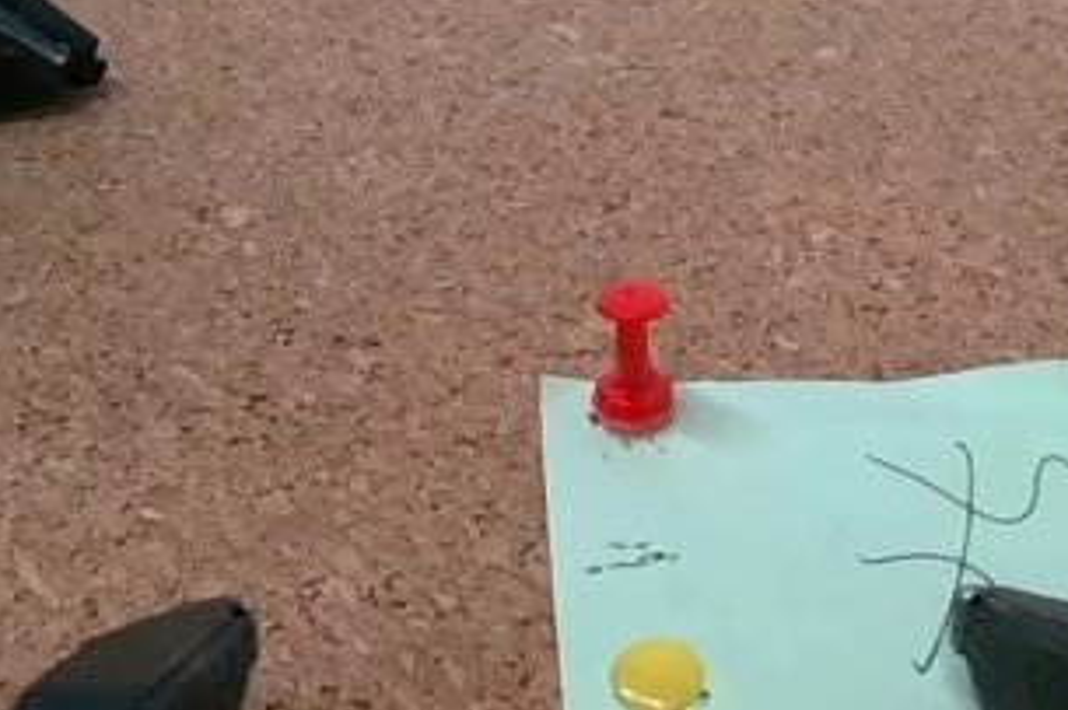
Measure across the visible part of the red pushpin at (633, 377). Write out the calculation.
Real size ≈ 1.5 cm
Edges: (633, 281), (633, 431)
Size in pixels = 431 - 281 = 150 px
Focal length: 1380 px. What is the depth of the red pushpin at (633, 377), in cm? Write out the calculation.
Depth = focal length × real size / size in pixels = 1380 × 1.5 / 150 = 13.8 cm
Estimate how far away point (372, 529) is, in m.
0.127
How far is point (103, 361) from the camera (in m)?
0.145
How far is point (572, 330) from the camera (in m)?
0.148
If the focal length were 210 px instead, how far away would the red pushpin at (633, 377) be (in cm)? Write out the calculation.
Depth = focal length × real size / size in pixels = 210 × 1.5 / 150 = 2.1 cm
